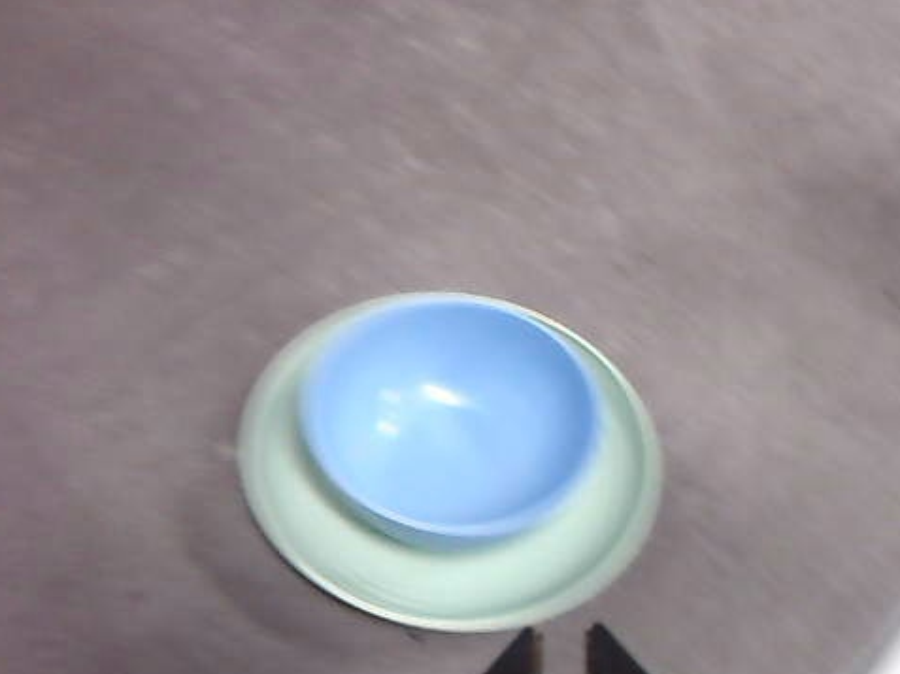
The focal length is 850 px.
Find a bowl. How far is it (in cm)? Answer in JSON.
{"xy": [451, 416], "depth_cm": 45.8}
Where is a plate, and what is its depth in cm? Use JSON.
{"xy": [516, 582], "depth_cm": 40.8}
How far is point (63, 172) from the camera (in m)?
0.53
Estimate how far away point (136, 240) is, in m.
0.51
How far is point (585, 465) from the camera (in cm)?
41.9
